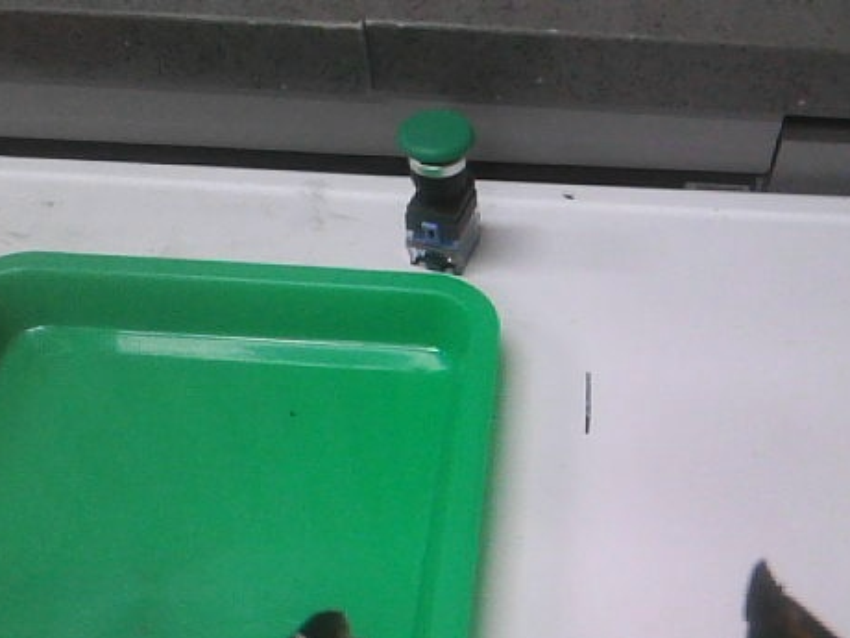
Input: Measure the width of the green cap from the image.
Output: ~1.4 in
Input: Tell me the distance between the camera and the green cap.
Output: ~17.2 in
